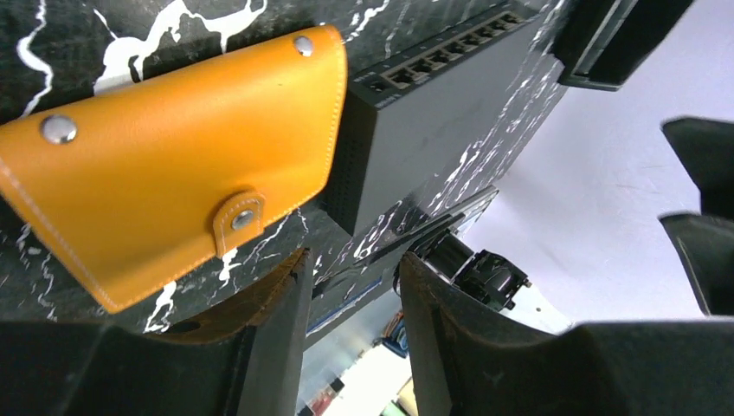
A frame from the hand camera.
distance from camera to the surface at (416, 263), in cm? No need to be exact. About 12 centimetres.
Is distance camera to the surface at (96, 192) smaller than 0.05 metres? No
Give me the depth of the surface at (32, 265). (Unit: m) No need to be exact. Somewhere near 0.11 metres.
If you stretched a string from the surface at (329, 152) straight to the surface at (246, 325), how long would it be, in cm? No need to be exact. ~10 centimetres
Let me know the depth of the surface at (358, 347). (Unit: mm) It's about 812 millimetres away.
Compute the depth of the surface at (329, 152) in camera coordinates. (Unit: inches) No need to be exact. About 6 inches from the camera.
